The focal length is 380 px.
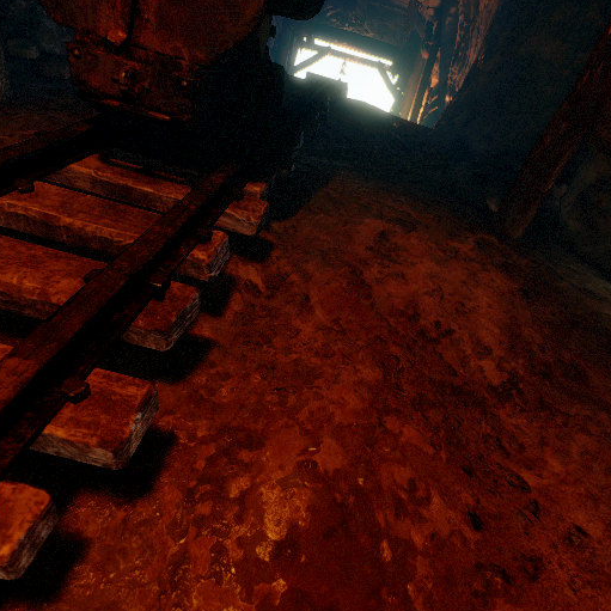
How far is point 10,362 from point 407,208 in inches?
95.4

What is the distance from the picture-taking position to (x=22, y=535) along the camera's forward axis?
651 mm

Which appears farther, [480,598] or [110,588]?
[480,598]

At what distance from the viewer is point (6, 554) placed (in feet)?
2.05

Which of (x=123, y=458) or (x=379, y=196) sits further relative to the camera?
(x=379, y=196)

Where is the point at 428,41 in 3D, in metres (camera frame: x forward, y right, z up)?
(9.84, 3.06, 6.48)

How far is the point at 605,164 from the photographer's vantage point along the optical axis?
320 cm

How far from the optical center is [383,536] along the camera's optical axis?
0.96 m

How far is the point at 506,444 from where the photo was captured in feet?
4.64

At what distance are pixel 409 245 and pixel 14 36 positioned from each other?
4.82 meters

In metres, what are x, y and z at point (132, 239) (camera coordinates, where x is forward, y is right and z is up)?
(1.44, -0.63, 0.24)

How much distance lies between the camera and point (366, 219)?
2.52 meters

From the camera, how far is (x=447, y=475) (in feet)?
3.82

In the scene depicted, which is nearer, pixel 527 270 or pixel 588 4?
pixel 527 270

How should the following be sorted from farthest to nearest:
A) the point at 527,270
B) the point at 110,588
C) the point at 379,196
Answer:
the point at 379,196 → the point at 527,270 → the point at 110,588

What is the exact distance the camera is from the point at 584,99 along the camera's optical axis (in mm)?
2407

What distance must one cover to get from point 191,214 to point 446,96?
30.8 ft

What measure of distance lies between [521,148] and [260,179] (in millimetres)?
3965

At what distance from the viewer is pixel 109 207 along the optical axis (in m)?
1.57

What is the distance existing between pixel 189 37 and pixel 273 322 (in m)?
1.13

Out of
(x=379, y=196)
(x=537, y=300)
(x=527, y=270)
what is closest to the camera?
(x=537, y=300)

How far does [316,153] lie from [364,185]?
1234mm

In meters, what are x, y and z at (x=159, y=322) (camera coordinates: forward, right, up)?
(1.12, -0.42, -0.05)
